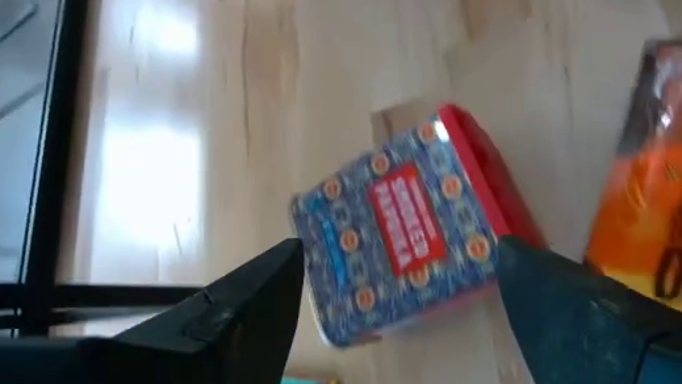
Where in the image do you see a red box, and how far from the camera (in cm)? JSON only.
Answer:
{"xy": [400, 224], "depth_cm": 14.8}

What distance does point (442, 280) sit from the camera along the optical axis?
138 mm

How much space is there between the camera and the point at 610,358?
63mm

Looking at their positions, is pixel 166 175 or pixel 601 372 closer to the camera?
pixel 601 372

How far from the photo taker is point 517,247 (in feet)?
0.31

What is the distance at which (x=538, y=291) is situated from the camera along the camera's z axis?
8.4 centimetres

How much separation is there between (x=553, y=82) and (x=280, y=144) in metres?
0.15

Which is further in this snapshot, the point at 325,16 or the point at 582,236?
the point at 325,16

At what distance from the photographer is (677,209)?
0.13 metres

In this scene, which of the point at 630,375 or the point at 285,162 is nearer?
the point at 630,375

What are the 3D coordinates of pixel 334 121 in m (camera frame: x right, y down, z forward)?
(-0.003, -0.039, 0.234)

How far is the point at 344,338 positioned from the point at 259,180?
12.7 cm

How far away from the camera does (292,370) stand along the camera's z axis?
0.22 metres

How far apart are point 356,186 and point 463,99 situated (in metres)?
0.07

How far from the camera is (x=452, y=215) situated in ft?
0.45

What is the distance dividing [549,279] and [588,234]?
9.2 cm

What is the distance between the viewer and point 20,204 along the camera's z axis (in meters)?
0.41

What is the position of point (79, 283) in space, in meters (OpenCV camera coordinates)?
(-0.208, 0.072, 0.351)
